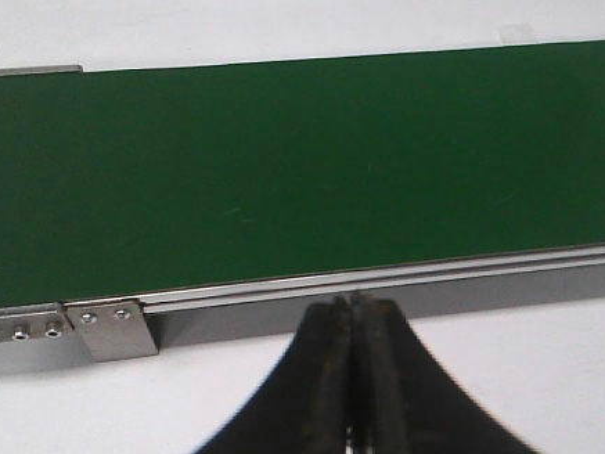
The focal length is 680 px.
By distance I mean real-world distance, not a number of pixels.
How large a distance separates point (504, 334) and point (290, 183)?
15.7 cm

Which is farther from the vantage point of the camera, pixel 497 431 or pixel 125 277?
pixel 125 277

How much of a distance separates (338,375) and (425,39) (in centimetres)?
46.6

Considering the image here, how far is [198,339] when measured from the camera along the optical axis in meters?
0.396

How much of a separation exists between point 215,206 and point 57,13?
26.6 cm

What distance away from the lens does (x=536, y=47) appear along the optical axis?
0.423 m

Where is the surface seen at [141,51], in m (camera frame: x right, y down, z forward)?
(-0.119, -0.130, 0.507)

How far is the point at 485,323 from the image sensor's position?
40.3cm

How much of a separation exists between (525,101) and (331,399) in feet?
1.152

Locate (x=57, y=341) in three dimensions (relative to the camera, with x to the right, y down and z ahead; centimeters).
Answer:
(-13.6, 6.3, 39.5)

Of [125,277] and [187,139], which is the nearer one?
[125,277]

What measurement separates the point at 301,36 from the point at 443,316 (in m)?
0.247

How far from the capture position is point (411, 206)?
0.360 m

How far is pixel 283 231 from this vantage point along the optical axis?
35.2 centimetres

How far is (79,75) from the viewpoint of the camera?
40.4 cm

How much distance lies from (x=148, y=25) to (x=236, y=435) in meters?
0.490

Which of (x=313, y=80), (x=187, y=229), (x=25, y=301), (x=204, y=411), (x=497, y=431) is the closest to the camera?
(x=497, y=431)

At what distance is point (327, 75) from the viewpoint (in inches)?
16.05

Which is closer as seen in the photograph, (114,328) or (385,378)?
(385,378)

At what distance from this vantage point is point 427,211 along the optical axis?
359 mm

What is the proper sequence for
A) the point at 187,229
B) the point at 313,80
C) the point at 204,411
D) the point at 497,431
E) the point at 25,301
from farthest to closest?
the point at 313,80, the point at 204,411, the point at 187,229, the point at 25,301, the point at 497,431

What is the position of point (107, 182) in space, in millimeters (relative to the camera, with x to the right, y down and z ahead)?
(-103, -24, 367)

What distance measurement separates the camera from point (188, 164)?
1.226ft
